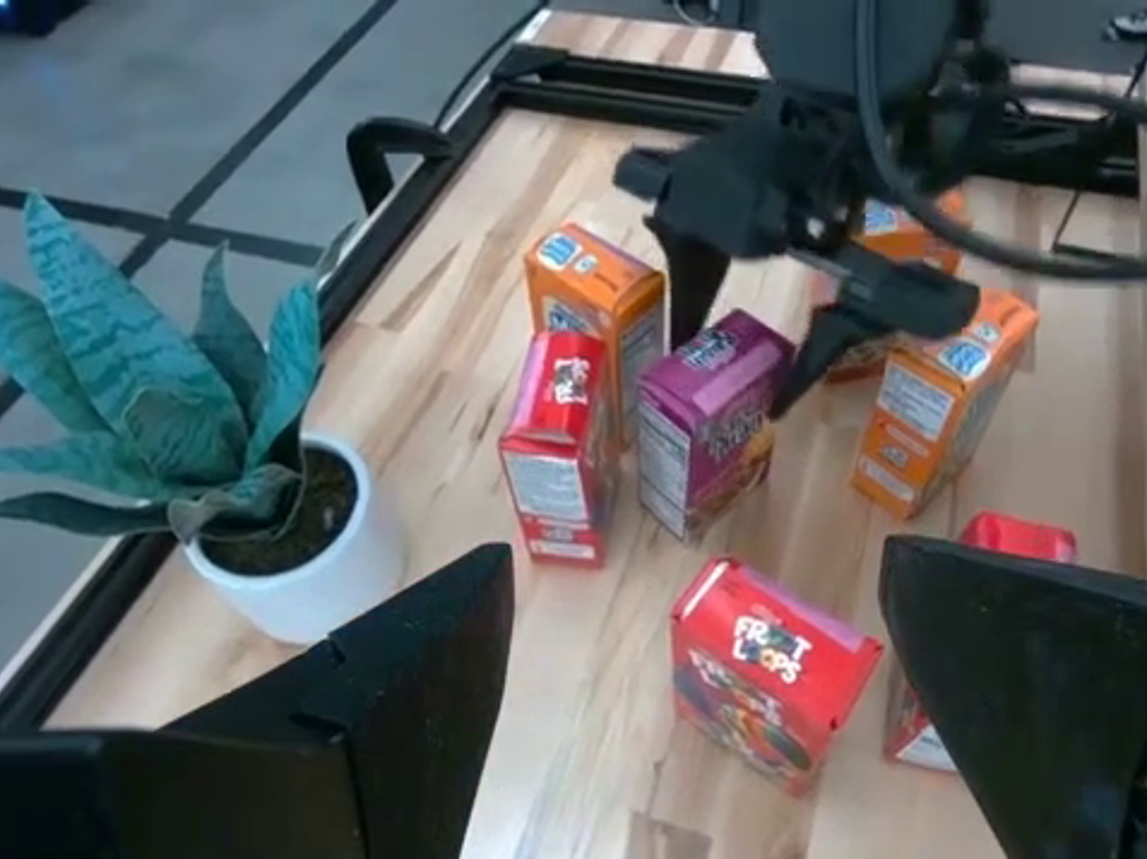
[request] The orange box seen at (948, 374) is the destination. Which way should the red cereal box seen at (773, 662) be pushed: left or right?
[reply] right
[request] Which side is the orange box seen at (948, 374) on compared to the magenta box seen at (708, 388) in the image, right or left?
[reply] right
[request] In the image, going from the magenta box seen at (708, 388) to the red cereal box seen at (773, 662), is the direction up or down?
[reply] down
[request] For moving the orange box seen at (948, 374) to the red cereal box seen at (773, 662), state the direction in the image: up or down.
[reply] down
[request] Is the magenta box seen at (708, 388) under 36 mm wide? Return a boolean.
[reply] false
